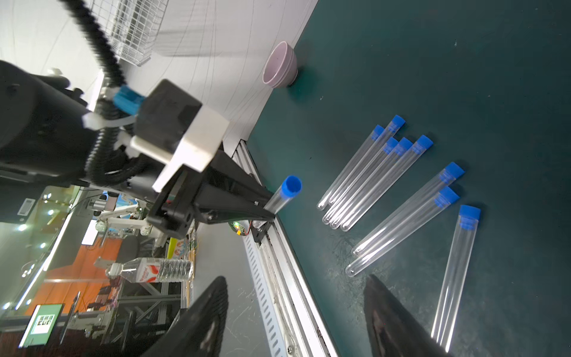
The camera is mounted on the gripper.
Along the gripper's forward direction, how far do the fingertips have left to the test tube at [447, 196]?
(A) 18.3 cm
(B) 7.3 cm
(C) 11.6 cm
C

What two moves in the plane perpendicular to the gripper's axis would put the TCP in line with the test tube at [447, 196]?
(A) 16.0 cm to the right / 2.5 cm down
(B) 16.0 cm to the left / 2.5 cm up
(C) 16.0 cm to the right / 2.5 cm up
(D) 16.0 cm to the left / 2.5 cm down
A

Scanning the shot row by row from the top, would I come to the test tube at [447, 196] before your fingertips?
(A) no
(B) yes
B

